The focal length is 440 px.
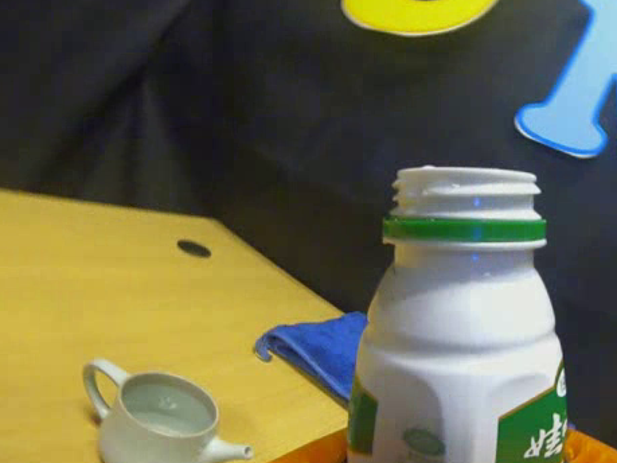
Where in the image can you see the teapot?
[161,430]

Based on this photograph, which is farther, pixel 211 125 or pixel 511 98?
pixel 211 125

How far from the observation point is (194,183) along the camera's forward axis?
0.767 metres

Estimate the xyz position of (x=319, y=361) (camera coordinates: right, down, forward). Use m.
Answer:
(0.005, 0.149, 0.424)

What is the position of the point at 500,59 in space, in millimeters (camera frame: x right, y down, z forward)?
(229, -256, 472)

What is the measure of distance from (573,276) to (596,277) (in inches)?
1.06

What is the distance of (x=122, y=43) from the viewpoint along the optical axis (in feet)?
2.546

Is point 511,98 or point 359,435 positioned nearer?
point 359,435

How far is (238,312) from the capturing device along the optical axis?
20.43 inches

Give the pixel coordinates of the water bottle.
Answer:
(459, 397)

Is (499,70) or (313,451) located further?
(499,70)

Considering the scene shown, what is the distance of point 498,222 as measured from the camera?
8.1cm

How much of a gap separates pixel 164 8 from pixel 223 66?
0.786 feet

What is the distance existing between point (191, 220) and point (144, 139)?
0.669 ft

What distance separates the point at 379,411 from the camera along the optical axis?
3.47 inches

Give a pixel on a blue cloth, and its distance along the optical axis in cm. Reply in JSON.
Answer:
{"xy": [315, 351], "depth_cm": 43.9}

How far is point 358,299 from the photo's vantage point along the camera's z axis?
1.930 feet

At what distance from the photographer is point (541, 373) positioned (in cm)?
7.5

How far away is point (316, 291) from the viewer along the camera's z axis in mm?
637

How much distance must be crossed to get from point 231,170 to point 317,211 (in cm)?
21.0
